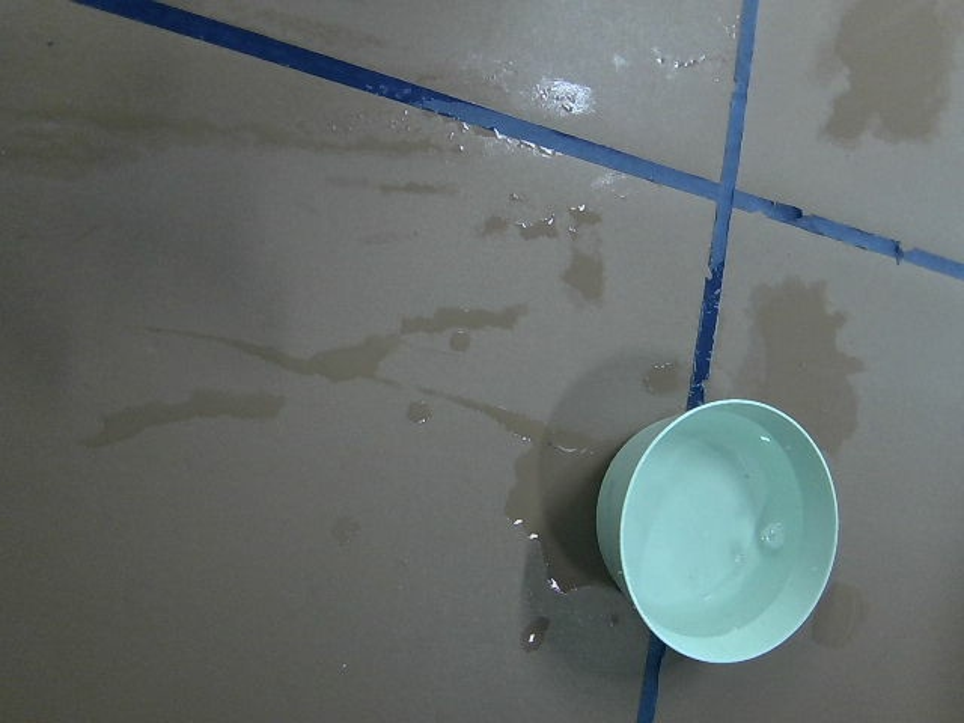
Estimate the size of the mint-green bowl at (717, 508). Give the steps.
Actual size ~ 11.6 cm
Edge pixels: (680, 415), (766, 651)
Apparent size = sqrt((766 - 680)**2 + (651 - 415)**2) = 251 px
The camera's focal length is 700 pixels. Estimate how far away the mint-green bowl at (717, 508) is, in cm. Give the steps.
Distance = focal length * actual size / apparent size = 700 * 11.6 / 251 = 32.4 cm
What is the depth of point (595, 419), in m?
0.347
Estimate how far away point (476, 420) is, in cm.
32.6
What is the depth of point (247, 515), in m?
0.293
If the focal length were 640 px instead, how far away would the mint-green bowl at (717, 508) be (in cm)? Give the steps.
Distance = focal length * actual size / apparent size = 640 * 11.6 / 251 = 29.6 cm
